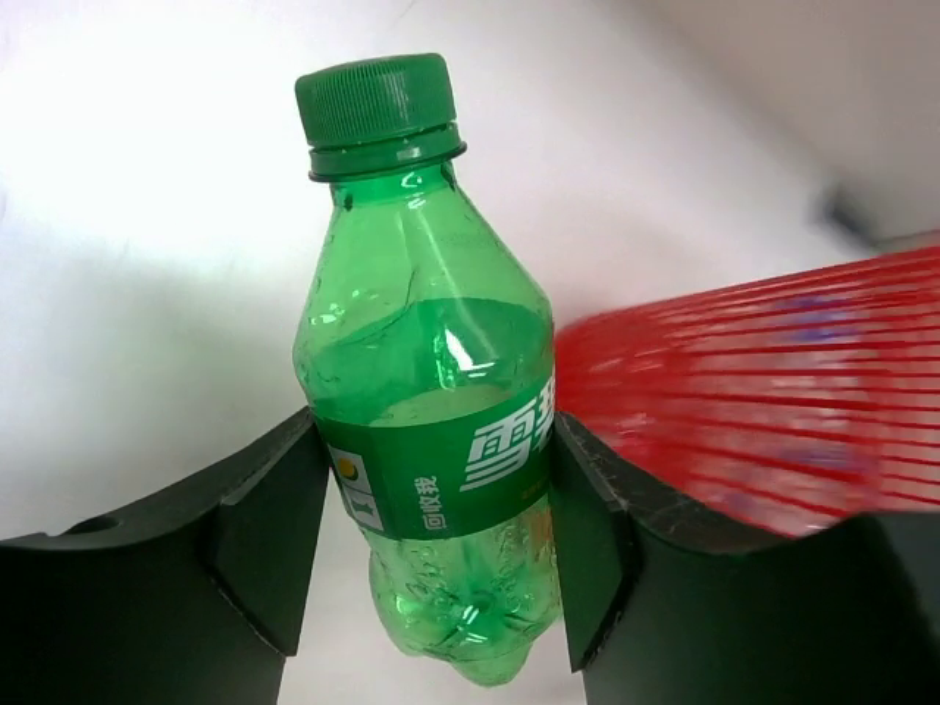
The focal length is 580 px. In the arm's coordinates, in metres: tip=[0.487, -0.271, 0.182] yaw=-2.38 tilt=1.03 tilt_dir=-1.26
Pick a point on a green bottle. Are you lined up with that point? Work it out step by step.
Green bottle: at (426, 363)
Spot straight below the gripper: (256, 391)
Error right in the picture ≈ -0.027 m, ignoring height (the point only appears right of the landing spot because of the viewpoint)
Error up in the picture ≈ 0.015 m
Picture right, in the arm's axes = (cos(yaw), sin(yaw)) = (cos(-2.38), sin(-2.38)) = (-0.724, -0.690)
Picture up, in the arm's axes = (-sin(yaw), cos(yaw)) = (0.690, -0.724)
Move = error right * picture right + error up * picture up = -0.027 * (-0.724, -0.690) + 0.015 * (0.690, -0.724) = (0.030, 0.008) m
Target = tip + move = (0.487, -0.271) + (0.030, 0.008) = (0.517, -0.263) m
Distance to move = sqrt(0.030^2 + 0.008^2) = 0.031 m
Lined up (within 0.02 m)? 0.031 >= 0.02, so no
